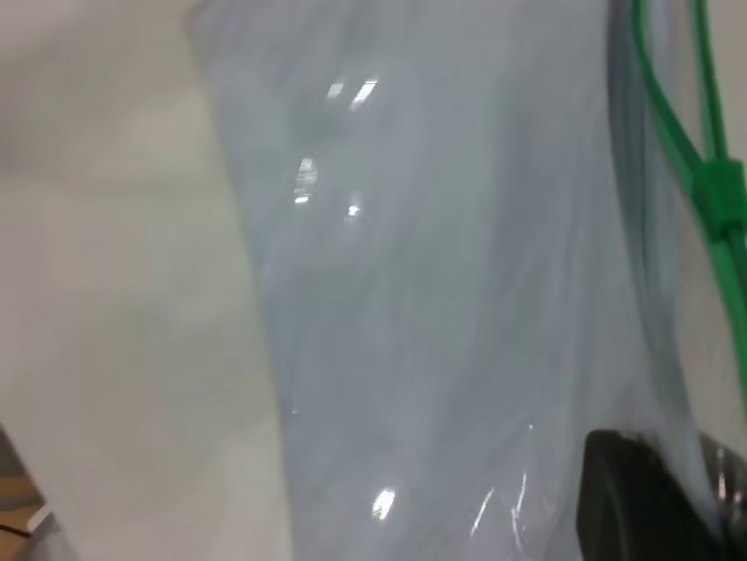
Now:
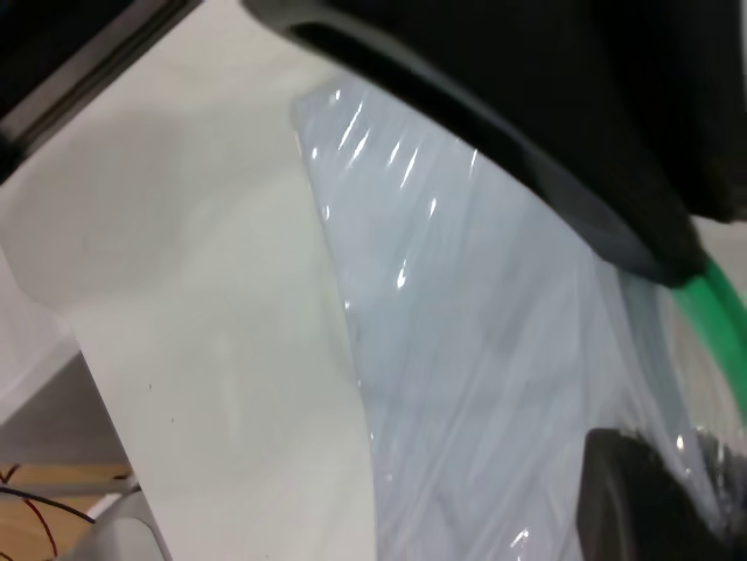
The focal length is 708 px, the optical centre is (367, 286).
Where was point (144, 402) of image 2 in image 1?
[47, 424]
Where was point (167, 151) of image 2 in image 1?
[43, 144]
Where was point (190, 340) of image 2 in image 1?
[91, 351]
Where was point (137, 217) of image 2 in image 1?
[17, 221]
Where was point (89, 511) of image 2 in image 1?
[28, 526]
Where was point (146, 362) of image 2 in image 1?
[44, 380]
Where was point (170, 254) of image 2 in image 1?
[59, 258]
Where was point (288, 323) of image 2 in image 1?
[196, 322]
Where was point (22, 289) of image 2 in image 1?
out of view
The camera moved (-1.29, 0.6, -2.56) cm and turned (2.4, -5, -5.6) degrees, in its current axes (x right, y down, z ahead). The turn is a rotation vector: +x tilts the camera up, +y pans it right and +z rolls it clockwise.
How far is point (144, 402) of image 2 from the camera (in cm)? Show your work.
Match in image 1: (47, 424)
Lens distortion: small
Without the rotation = (47, 424) rotated by (-2.4, 5, 5.6) degrees = (104, 421)
Disparity in x = 104 − 144 = -40 px
Pixels from centre = 104 − 367 = -263 px
Depth = (focal length × move right − pixels from centre × move ahead) ÷ disparity = (708 × (-1.29) − (-263) × (-2.56)) ÷ (-40) = (-913.32 − 673.28) ÷ (-40) = -1586.6 ÷ (-40) = 39.7 cm
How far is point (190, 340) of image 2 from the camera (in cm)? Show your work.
Match in image 1: (91, 351)
Lens distortion: small
Without the rotation = (91, 351) rotated by (-2.4, 5, 5.6) degrees = (153, 355)
Disparity in x = 153 − 190 = -37 px
Pixels from centre = 153 − 367 = -214 px
Depth = (focal length × move right − pixels from centre × move ahead) ÷ disparity = (708 × (-1.29) − (-214) × (-2.56)) ÷ (-37) = (-913.32 − 547.84) ÷ (-37) = -1461.16 ÷ (-37) = 39.5 cm
